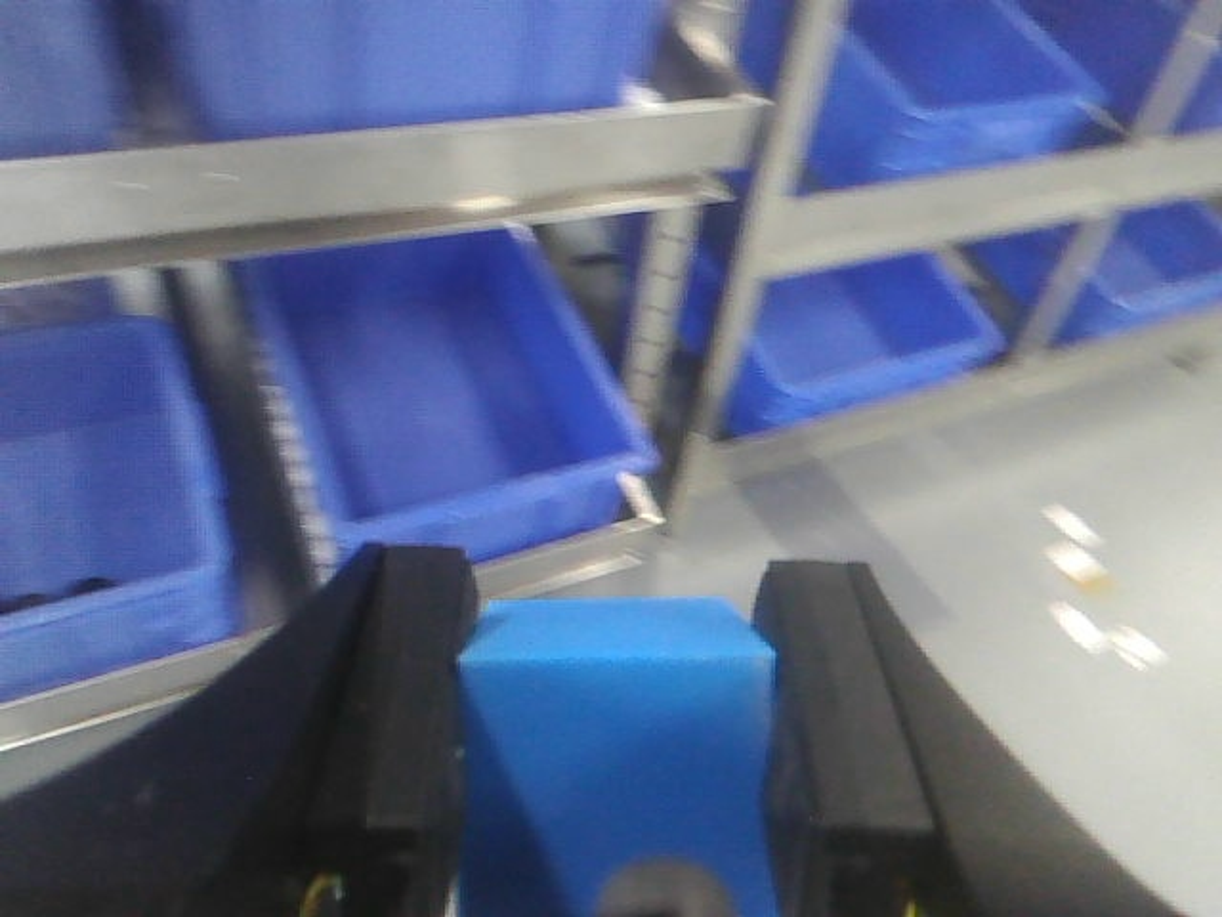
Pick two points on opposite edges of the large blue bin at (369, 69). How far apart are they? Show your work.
Actual span ≈ 34.3 cm
Edge pixels: (176, 69), (644, 69)
Span in the image = 644 - 176 = 468 px
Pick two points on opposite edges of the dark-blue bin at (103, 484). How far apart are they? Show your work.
Actual span ≈ 36.0 cm
Edge pixels: (91, 324), (118, 665)
Span in the image = √((118 - 91)² + (665 - 324)²) = 342 px
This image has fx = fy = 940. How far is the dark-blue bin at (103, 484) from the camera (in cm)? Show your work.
Distance from the camera = focal length × actual span / span in the image = 940 × 36.0 / 342 = 98.9 cm
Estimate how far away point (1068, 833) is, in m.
0.072
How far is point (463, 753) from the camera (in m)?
0.100
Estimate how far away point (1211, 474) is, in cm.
140.1
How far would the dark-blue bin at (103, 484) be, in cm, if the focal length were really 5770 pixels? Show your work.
Distance from the camera = focal length × actual span / span in the image = 5770 × 36.0 / 342 = 607.4 cm
